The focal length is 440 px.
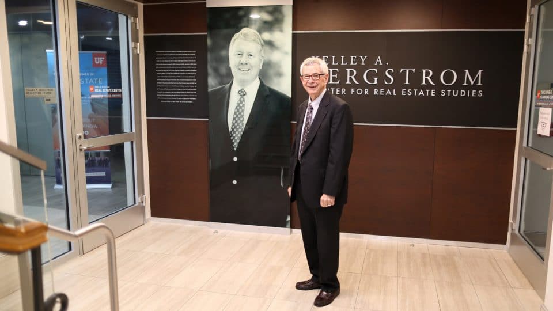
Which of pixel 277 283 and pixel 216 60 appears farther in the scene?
pixel 216 60

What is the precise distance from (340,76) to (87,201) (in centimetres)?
278

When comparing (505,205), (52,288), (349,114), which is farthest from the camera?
(505,205)

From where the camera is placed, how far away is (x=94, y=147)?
4.20m

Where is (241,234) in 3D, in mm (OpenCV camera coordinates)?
(-379, 855, 4801)

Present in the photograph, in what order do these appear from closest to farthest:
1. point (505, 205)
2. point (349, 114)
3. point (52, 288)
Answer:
point (52, 288)
point (349, 114)
point (505, 205)

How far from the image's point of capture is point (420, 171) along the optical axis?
173 inches

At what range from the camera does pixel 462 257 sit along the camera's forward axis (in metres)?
4.16

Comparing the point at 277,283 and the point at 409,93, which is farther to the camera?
the point at 409,93

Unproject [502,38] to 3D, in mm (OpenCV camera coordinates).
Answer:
(2083, -1075, 4070)

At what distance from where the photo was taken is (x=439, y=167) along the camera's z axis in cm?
434

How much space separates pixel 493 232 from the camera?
14.1 feet

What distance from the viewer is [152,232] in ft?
15.8

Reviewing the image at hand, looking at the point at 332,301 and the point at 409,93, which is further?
the point at 409,93

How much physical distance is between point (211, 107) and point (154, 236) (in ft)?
4.92

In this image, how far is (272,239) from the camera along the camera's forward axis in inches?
181

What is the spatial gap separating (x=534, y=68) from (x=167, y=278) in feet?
12.0

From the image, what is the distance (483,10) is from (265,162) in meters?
2.54

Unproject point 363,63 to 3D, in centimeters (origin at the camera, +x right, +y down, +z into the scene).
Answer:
(86, -92, 438)

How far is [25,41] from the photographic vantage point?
3.49 meters

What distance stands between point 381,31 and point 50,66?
3.01 meters

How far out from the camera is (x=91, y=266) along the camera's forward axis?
3850 mm

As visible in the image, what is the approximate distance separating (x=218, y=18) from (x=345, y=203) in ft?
8.29
